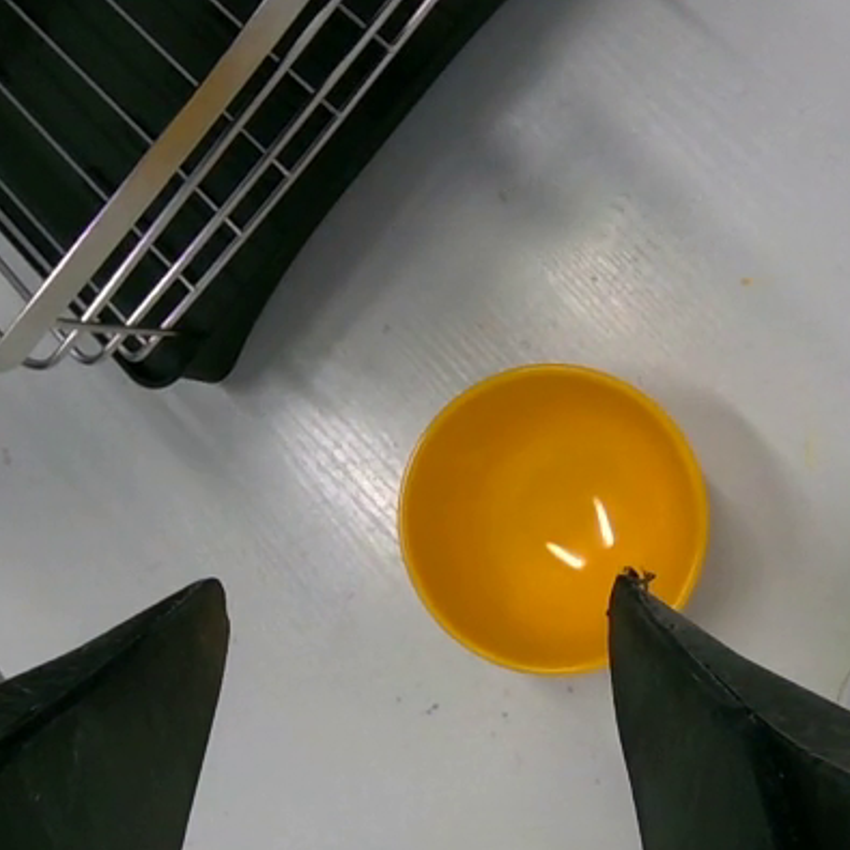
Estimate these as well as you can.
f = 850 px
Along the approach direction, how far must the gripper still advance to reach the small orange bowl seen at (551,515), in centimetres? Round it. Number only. 13
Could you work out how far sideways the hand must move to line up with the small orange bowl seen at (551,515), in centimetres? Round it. right 5
